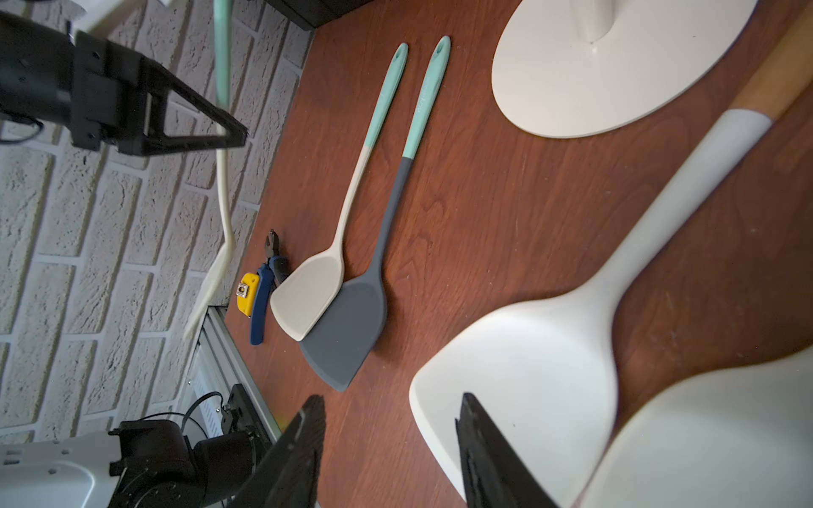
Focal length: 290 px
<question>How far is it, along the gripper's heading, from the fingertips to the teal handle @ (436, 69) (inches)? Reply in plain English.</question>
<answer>The fingertips would draw level with the teal handle @ (436, 69) after a forward move of 9.7 inches.</answer>
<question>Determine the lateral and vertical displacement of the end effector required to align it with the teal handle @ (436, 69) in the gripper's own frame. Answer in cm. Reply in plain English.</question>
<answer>To line the gripper up with the teal handle @ (436, 69) in its own frame, it should move 3.9 centimeters to the right and 10.9 centimeters up.</answer>
